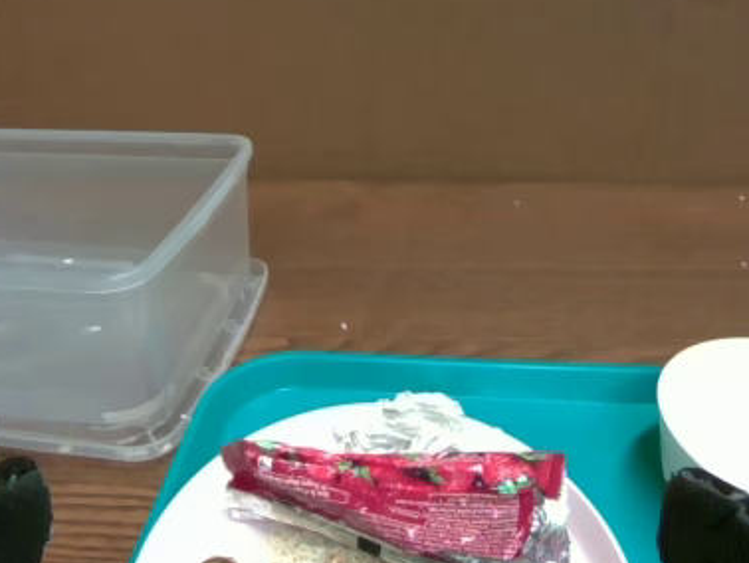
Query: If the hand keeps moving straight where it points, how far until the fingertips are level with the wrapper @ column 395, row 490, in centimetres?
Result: It's 10.9 centimetres.
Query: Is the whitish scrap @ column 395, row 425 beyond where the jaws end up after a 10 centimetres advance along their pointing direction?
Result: yes
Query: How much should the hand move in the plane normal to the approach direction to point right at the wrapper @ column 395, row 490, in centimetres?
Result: Aligning the claw with the wrapper @ column 395, row 490 in the end effector's frame takes 1.4 centimetres to the right and 11.0 centimetres down.
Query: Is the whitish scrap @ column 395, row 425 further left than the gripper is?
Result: no
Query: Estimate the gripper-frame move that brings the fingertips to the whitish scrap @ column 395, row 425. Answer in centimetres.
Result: It's 1.7 centimetres to the right, 11.5 centimetres down and 15.3 centimetres forward in the gripper's frame.
